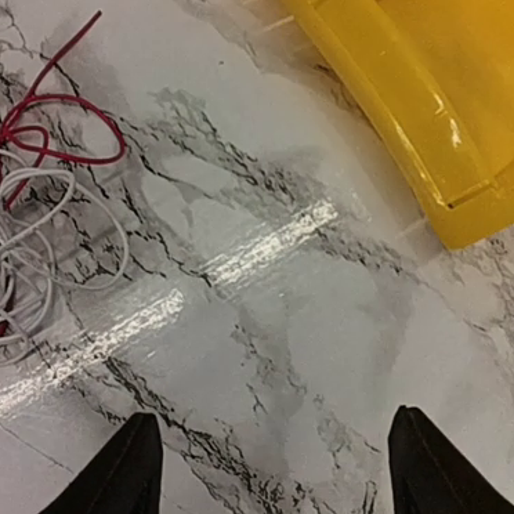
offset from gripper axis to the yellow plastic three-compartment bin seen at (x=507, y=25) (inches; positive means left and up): [-4.9, 2.8]
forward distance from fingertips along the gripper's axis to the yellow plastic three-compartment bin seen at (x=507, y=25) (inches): 6.9
